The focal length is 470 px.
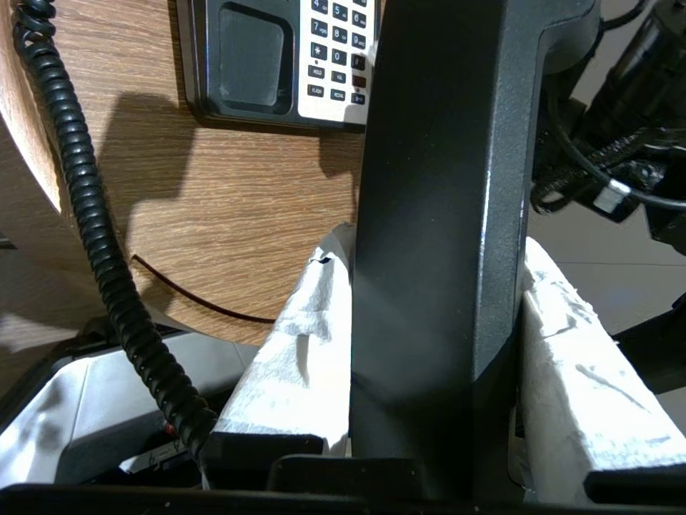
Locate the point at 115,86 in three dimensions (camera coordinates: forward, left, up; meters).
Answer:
(0.284, 0.131, 0.099)

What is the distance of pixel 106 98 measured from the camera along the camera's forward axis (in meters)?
0.282

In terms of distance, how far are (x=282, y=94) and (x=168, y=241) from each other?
0.121m

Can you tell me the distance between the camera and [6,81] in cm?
23.0

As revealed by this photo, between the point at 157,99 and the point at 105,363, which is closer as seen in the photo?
the point at 157,99

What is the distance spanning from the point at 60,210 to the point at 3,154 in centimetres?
3.9

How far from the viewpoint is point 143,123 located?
0.295 meters

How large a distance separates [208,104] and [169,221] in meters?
0.082

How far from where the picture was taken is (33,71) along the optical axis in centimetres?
23.2

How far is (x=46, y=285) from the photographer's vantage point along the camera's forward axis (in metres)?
0.790

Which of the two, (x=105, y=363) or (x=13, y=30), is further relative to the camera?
(x=105, y=363)

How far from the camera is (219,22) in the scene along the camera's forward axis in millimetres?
274

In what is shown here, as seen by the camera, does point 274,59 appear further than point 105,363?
No

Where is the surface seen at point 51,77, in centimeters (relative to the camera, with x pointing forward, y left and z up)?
(23.0, 13.5, 8.4)

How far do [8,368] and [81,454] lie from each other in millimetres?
300

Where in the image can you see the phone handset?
(437,214)

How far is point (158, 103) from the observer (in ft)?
0.974

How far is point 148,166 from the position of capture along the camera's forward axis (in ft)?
0.989
